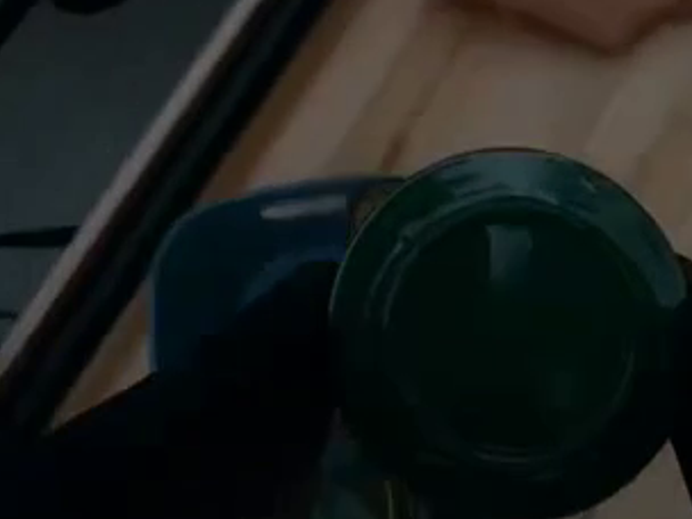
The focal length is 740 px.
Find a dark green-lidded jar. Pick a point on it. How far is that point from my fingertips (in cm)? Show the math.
Where the fingertips would meet: at (492, 297), depth ≈ 11.0 cm
Dark green-lidded jar: at (504, 324), depth ≈ 8.8 cm
Forward = object depth − fingertip depth = 8.8 − 11.0 = -2.2 cm
Right of the fingertips ≈ -0.1 cm
Down from the fingertips ≈ 0.0 cm
Distance = √(forward² + right² + down²) = √((-2.2)² + (-0.1)² + 0.0²) = 2.2 cm
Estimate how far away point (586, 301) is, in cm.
8.7
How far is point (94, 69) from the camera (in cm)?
135.7
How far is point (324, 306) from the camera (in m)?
0.09
